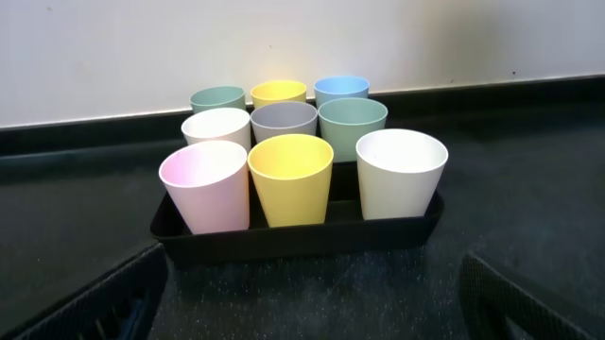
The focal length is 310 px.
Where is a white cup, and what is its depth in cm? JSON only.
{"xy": [402, 175], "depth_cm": 26.5}
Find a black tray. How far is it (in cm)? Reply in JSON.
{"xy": [294, 240], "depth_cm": 28.8}
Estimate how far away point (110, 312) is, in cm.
7.2
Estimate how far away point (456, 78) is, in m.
0.520
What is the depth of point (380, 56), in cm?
49.3
